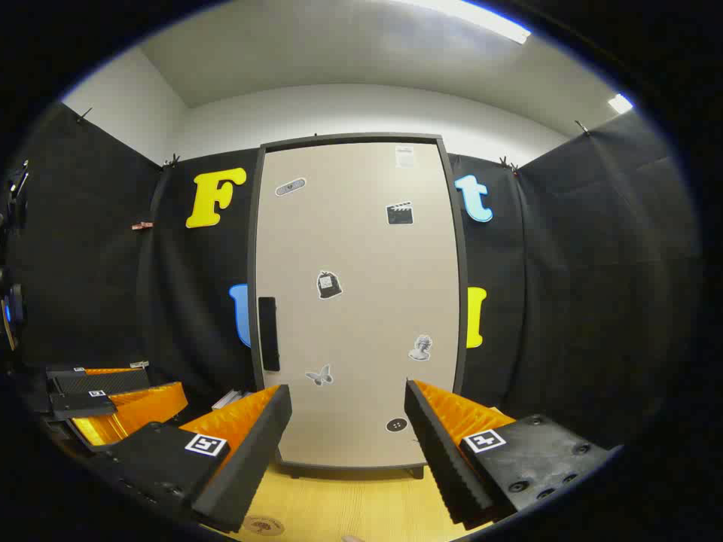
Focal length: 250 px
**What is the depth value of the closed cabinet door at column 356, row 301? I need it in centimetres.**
40.0 centimeters.

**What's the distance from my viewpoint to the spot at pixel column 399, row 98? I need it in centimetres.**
109.4 centimeters.

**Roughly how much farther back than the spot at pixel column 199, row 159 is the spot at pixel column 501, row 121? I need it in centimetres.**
26.3 centimeters.

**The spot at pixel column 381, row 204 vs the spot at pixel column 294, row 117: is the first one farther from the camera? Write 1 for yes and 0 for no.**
0

